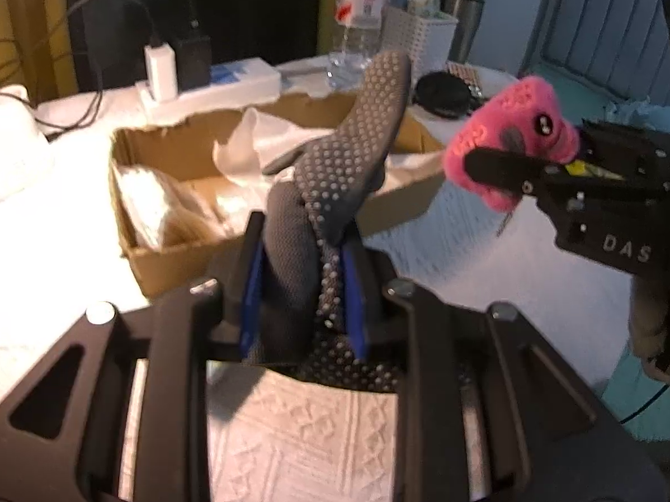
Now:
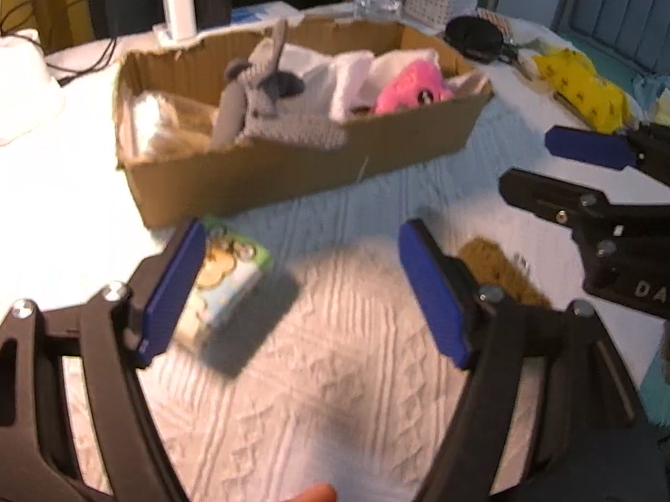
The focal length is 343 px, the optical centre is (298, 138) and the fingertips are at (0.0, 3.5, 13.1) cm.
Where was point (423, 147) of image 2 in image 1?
[387, 218]
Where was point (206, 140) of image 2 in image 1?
[197, 223]
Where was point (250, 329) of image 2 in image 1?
[239, 383]
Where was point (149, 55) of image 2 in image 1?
[137, 131]
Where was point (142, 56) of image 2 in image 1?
[131, 133]
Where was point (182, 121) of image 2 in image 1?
[174, 204]
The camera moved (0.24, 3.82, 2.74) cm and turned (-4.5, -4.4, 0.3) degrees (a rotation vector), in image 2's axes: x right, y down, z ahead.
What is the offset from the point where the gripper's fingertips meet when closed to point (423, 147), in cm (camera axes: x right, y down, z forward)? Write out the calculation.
In image 1: (387, 218)
Lens distortion: too large to triangulate
Depth by eye: about 23.9 cm
Right of the camera: about 9.1 cm
Down from the camera: about 0.7 cm
From the fingertips = (right, down, depth) - fingertips = (9.1, 0.7, 23.9) - (0.0, 3.5, 13.1) = (9.1, -2.8, 10.8) cm
Between the fingers? no
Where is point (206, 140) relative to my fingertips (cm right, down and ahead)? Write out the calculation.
In image 1: (197, 223)
Lens distortion: too large to triangulate
Depth by eye: about 19.4 cm
Right of the camera = (x - centre x) * depth / focal length = (206 - 298) * 19.4 / 343 = -5.2 cm
Down from the camera = (y - centre y) * depth / focal length = (140 - 138) * 19.4 / 343 = 0.1 cm
From the fingertips = (right, down, depth) - fingertips = (-5.2, 0.1, 19.4) - (0.0, 3.5, 13.1) = (-5.2, -3.4, 6.3) cm
Between the fingers? no
